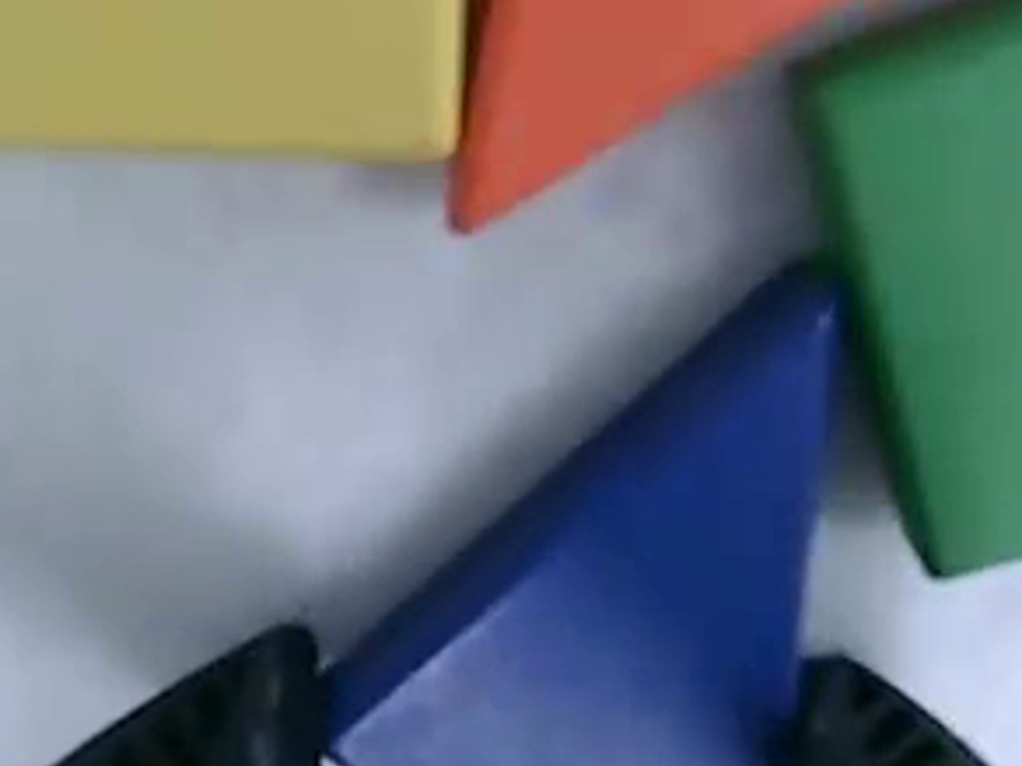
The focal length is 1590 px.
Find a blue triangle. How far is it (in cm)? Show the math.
Location: (572, 704)
Edge pixels: (389, 622), (795, 670)
Size in pixels = √((795 − 389)² + (670 − 622)²) = 409 px
True size ≈ 3.3 cm
Depth = focal length × true size ÷ size in pixels = 1590 × 3.3 ÷ 409 = 12.8 cm
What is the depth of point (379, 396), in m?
0.124
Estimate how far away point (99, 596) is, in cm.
13.2
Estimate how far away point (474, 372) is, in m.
0.124
